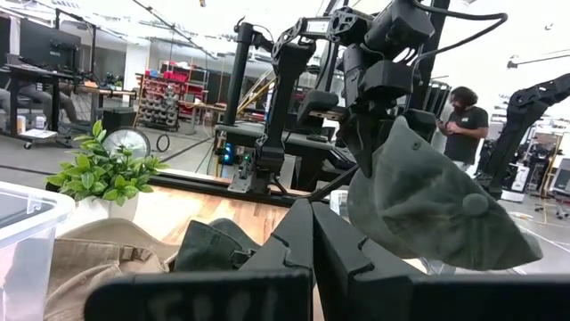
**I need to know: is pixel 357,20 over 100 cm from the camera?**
No

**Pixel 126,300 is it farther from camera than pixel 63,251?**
No

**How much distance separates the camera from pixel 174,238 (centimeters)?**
Approximately 54.5 cm

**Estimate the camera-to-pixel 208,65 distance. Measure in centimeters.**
Approximately 438.4 cm

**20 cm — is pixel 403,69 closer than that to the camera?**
No

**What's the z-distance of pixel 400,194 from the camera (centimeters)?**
Approximately 27.3 cm

